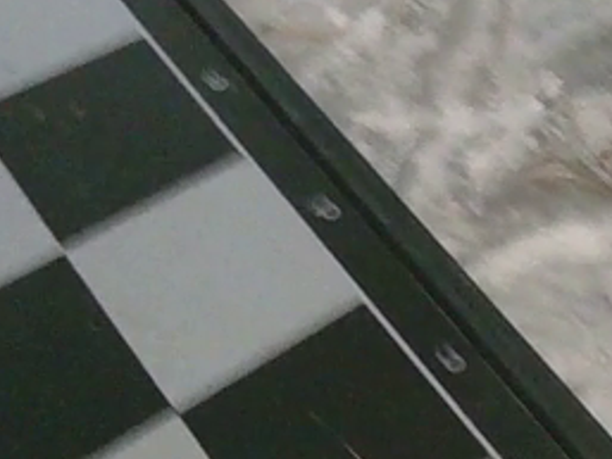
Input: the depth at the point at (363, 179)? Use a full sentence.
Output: Seen from the camera, the point at (363, 179) lies at a depth of 18.7 cm.
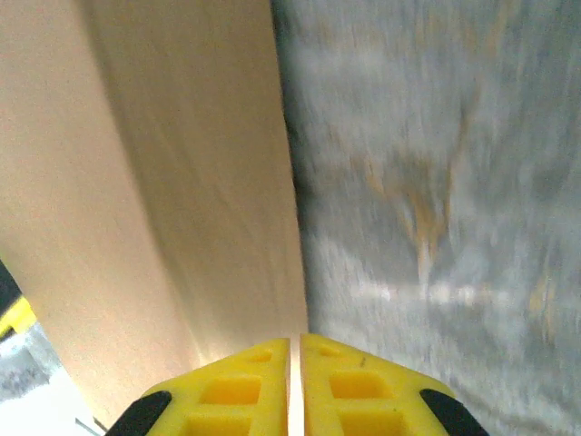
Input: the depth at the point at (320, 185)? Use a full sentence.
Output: Seen from the camera, the point at (320, 185) lies at a depth of 12.3 cm.
